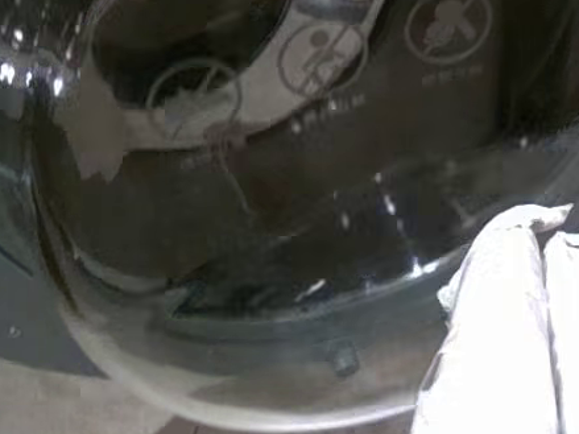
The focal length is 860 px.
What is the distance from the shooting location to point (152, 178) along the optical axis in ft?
1.638

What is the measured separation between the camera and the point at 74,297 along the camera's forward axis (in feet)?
1.308

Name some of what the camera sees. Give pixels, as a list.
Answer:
- open glass door (304, 118)

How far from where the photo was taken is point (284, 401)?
1.559 ft

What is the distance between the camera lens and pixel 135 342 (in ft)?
1.436
